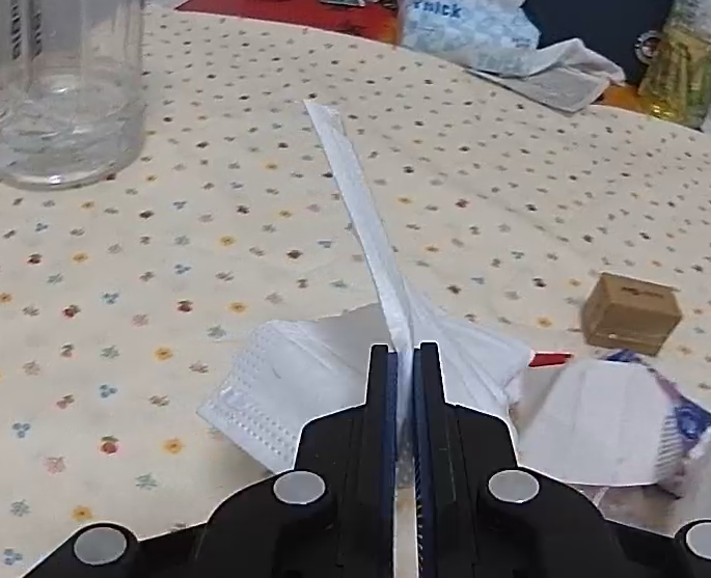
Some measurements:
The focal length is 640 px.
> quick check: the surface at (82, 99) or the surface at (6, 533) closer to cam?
surface at (6, 533)
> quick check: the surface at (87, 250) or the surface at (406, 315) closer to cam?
surface at (406, 315)
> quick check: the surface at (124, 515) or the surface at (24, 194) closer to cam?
surface at (124, 515)
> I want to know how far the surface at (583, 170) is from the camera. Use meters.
0.49
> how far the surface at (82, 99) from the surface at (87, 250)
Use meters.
0.09
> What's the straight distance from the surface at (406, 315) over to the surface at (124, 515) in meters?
0.15
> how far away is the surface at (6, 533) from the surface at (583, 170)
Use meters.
0.47
